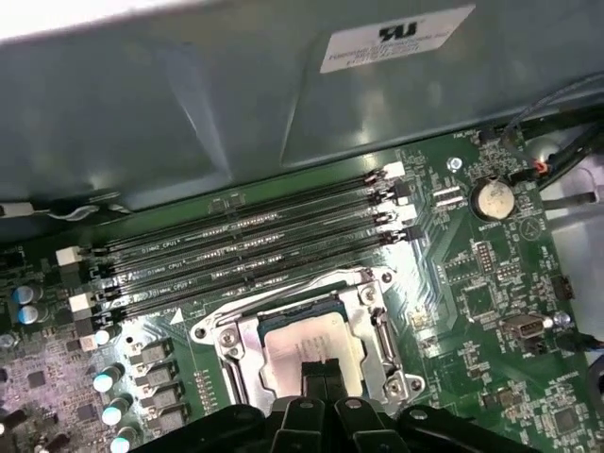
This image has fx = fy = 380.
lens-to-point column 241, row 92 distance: 86 mm.
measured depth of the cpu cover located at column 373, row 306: 181 mm.
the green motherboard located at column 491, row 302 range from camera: 195 mm.
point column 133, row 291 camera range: 172 mm.
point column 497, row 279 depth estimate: 196 mm.
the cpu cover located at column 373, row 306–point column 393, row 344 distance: 21 mm.
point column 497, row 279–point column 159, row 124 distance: 180 mm.
